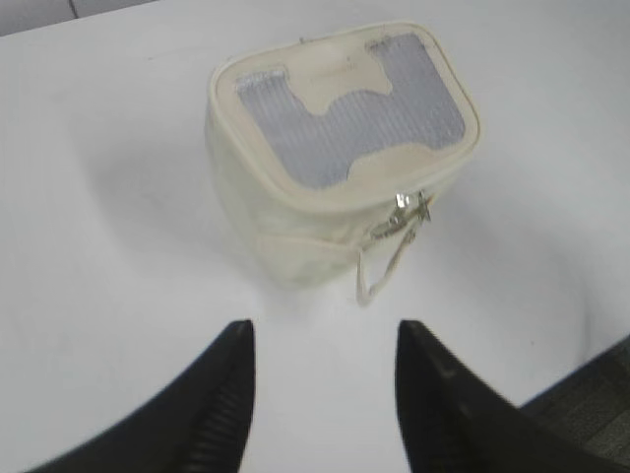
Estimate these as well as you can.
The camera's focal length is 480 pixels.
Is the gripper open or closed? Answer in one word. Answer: Open
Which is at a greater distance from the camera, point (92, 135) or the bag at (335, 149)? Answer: Point (92, 135)
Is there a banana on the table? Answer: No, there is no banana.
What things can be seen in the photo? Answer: Cream bag with grey panels, white table, dark gripper fingers
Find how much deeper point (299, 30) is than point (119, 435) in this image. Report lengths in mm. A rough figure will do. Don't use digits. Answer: Five hundred eleven millimetres
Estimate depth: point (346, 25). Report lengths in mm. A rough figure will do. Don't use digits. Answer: Five hundred ninety-two millimetres
